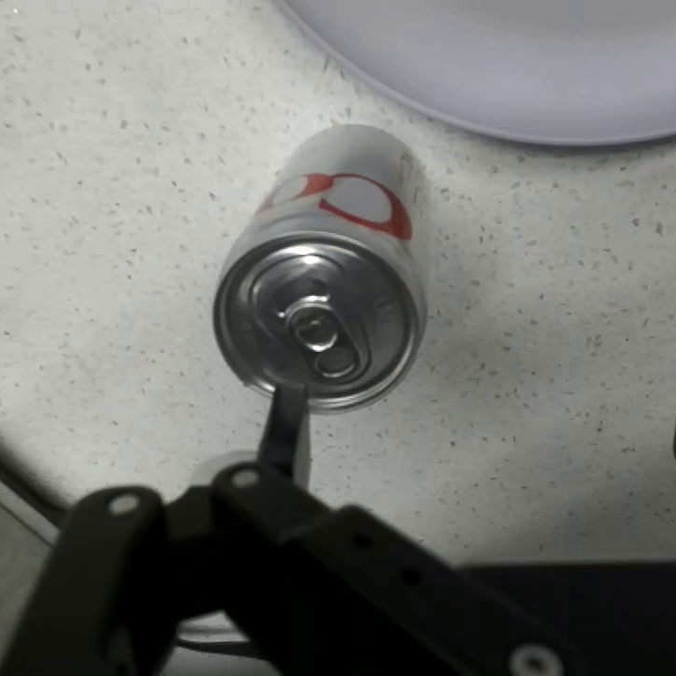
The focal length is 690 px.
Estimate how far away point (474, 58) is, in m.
0.229
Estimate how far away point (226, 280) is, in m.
0.171
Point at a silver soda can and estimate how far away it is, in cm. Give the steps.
Pixel: (318, 308)
Endpoints: (243, 231), (426, 300)
Size in the image = √((426 - 243)² + (300 - 231)²) = 196 px
Physical size ≈ 4.9 cm
Depth = focal length · physical size / size in the image = 690 · 4.9 / 196 = 17.3 cm
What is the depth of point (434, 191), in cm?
26.4
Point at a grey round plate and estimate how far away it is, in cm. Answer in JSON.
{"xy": [540, 71], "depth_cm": 23.0}
